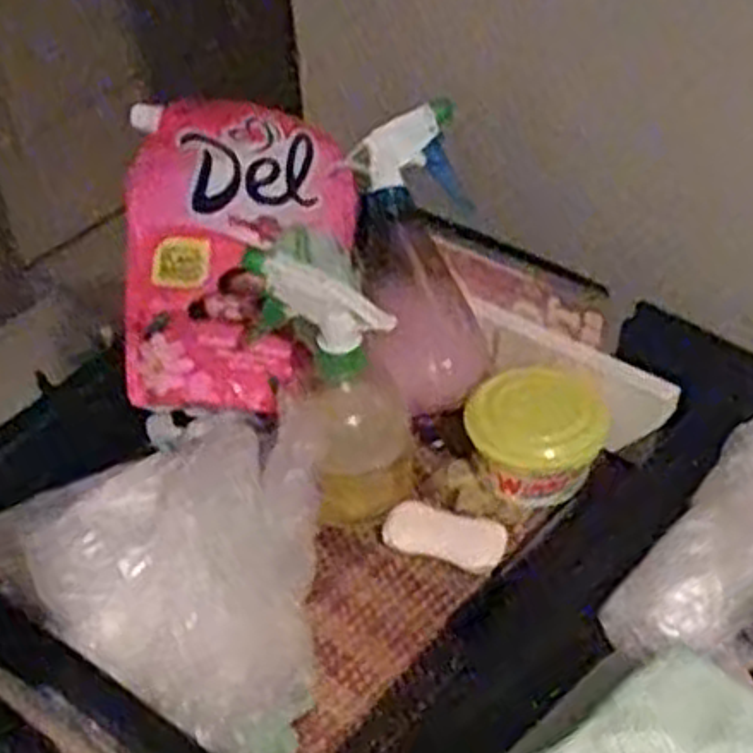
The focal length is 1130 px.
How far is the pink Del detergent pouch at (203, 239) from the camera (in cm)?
82.9
